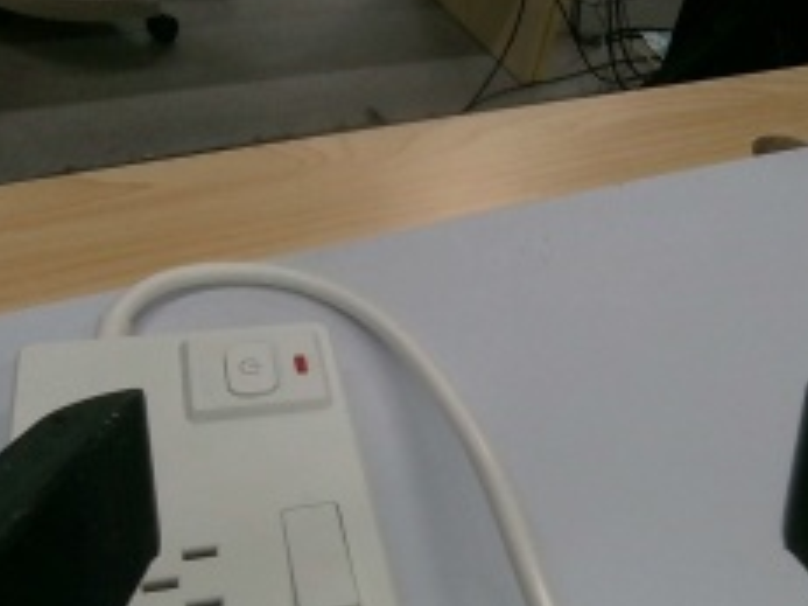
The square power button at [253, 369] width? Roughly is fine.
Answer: 37 mm
